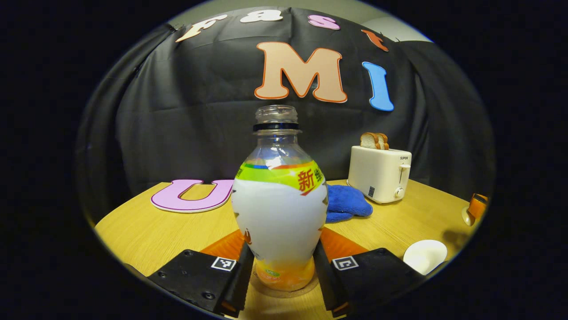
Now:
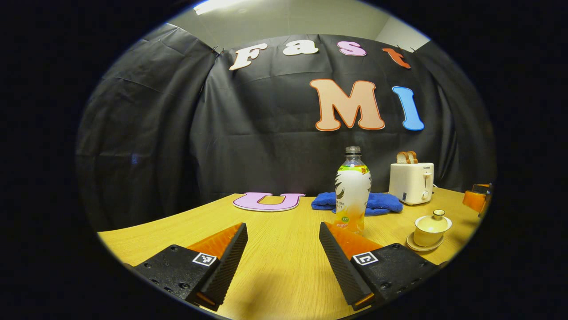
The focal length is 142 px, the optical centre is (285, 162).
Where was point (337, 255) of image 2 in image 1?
on the gripper
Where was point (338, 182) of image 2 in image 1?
moved
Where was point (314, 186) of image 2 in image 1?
hidden
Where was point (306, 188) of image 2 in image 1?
hidden
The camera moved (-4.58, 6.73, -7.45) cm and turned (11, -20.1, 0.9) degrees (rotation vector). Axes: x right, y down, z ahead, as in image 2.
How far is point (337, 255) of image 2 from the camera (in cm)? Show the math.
Same point in image 1: it moves with the camera, so can't triangulate
Depth ≈ 7.7 cm
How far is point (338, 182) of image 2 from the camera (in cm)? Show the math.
Same point in image 1: it moved, so can't triangulate
Depth ≈ 23.3 cm
